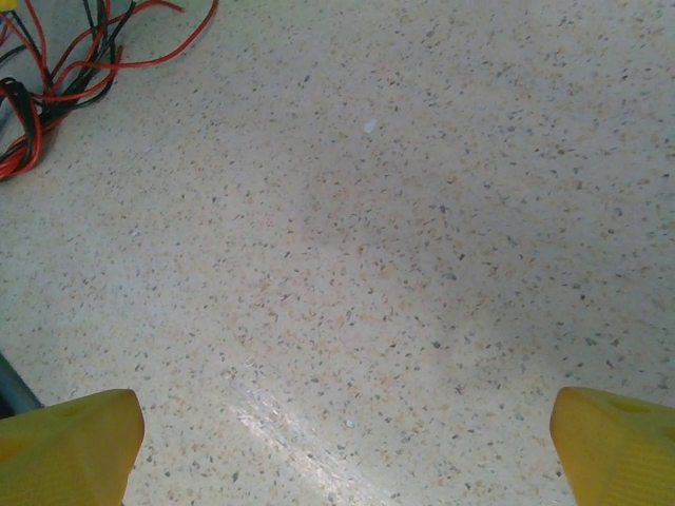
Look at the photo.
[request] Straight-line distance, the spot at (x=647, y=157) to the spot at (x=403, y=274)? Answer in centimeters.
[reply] 13.3 centimetres
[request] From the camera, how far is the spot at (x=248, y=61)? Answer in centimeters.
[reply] 30.5 centimetres
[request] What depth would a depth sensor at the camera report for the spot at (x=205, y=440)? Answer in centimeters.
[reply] 24.5 centimetres
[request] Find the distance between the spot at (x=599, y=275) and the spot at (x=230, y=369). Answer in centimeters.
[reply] 20.7 centimetres
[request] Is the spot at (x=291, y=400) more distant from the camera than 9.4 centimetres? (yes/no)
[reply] yes
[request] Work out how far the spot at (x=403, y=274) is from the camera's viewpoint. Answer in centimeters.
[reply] 22.8 centimetres
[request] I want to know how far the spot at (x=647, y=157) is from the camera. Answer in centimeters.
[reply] 20.1 centimetres
